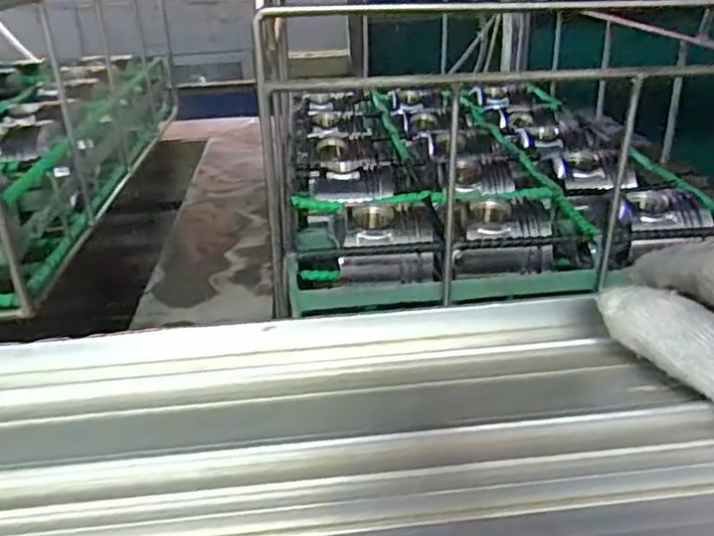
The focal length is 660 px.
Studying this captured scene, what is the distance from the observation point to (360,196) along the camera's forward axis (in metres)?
0.75

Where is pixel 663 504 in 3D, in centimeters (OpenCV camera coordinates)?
(11.4, 8.8, 24.5)

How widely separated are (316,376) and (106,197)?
26.72 inches

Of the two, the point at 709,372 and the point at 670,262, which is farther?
the point at 670,262

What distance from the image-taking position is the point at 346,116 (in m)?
1.01

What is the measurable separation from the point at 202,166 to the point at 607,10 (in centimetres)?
73.7

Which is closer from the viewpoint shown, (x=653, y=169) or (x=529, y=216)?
(x=529, y=216)

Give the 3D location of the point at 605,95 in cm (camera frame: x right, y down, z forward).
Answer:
(38.1, -26.5, 98.4)

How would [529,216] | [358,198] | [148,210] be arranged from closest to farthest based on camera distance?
1. [529,216]
2. [358,198]
3. [148,210]

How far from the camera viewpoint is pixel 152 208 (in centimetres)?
150.0

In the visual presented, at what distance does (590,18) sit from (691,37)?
0.901ft

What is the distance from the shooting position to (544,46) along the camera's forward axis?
1288 millimetres

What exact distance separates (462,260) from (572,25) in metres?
0.63

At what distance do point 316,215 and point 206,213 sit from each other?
0.35m

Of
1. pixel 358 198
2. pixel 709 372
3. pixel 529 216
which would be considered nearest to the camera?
pixel 709 372

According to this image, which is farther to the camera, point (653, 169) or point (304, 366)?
point (653, 169)

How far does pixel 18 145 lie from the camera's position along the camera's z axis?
2.422 ft

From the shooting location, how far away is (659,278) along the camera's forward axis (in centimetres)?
30.4

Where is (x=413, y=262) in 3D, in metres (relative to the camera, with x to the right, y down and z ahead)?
(0.056, -0.005, 0.646)

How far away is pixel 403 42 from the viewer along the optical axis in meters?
1.61

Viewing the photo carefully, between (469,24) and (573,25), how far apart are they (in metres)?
0.57

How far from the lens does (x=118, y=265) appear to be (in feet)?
4.91

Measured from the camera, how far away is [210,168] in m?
1.21
